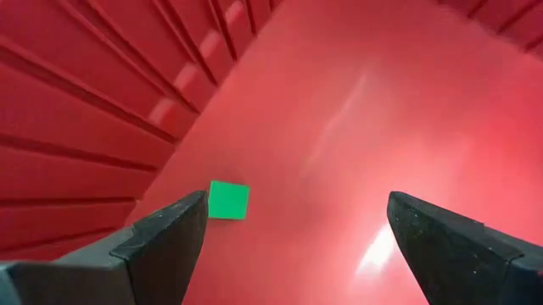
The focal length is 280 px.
(1) Assess if the point at (281, 265) is at a larger distance from the camera than the point at (123, 17). Answer yes or no.
Solution: Yes.
(2) So how far away from us is the point at (258, 191) in this picture?
Solution: About 10.2 inches.
(3) Quick one: depth of the point at (314, 102)?
Solution: 10.6 inches from the camera.
